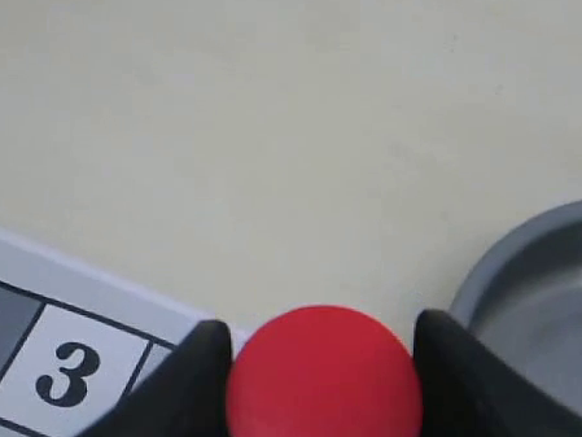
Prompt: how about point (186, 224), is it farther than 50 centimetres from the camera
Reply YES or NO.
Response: NO

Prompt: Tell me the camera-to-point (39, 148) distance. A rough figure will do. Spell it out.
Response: twenty-nine centimetres

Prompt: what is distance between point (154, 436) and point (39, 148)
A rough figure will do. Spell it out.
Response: twenty-four centimetres

